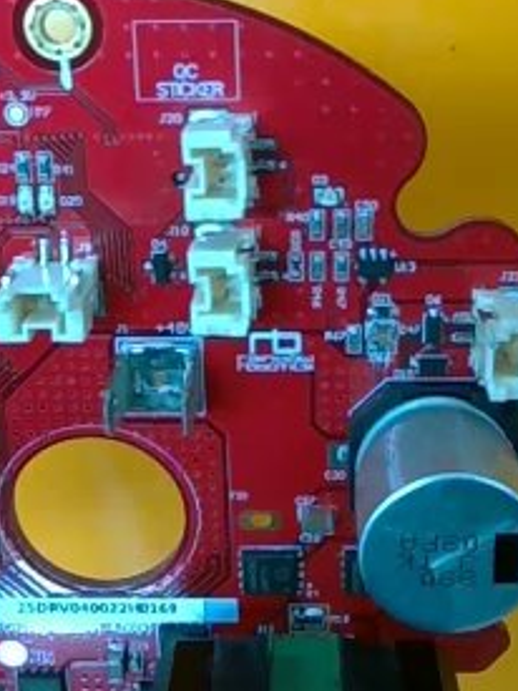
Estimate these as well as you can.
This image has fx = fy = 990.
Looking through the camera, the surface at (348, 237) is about 0.099 m away.
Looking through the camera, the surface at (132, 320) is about 0.103 m away.
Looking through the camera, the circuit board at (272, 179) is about 0.097 m away.
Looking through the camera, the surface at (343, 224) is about 0.099 m away.
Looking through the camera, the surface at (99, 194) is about 0.098 m away.
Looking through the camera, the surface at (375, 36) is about 0.138 m away.
